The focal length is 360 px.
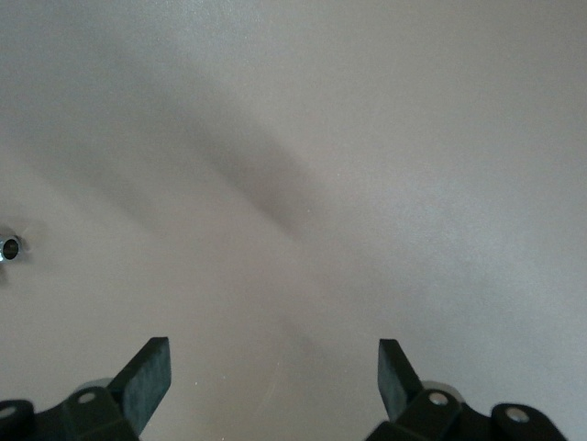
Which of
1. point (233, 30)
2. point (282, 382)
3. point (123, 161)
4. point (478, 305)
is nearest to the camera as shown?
point (233, 30)

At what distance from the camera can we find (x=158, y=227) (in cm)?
24.6

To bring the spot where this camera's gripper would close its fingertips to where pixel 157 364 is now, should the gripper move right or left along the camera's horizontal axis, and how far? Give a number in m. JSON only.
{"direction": "left", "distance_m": 0.044}

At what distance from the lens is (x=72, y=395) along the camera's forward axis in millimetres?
105

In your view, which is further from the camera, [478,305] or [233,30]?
[478,305]

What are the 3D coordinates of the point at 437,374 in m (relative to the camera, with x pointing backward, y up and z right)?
(-0.275, -0.117, 0.109)

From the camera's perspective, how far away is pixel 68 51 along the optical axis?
0.217 m

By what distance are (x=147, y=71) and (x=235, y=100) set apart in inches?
2.24

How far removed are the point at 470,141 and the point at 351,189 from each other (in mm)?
81

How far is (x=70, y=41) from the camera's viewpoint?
0.215 m

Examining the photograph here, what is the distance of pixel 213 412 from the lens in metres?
0.289

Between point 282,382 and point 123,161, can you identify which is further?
point 282,382

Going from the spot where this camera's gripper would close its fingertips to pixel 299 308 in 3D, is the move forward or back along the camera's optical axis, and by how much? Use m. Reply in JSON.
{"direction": "forward", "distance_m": 0.097}

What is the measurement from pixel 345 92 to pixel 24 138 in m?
0.211

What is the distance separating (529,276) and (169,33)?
0.289m

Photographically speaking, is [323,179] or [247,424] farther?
[247,424]

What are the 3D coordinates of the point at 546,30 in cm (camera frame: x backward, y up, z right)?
(-20.8, 11.4, 14.7)

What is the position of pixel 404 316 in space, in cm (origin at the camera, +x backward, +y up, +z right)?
(-26.1, -6.8, 8.0)

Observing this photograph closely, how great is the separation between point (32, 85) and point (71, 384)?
0.741 ft

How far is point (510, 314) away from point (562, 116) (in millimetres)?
140

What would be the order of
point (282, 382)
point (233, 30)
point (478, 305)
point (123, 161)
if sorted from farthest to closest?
point (282, 382), point (478, 305), point (123, 161), point (233, 30)

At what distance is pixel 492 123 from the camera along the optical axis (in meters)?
0.223

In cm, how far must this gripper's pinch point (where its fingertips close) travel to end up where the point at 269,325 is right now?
10.3

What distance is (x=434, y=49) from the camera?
0.212 m

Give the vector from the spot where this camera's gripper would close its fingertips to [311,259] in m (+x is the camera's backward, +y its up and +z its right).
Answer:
(-0.086, 0.038, 0.021)

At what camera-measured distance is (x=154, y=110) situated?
0.738 feet

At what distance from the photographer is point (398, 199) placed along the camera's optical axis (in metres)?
0.237
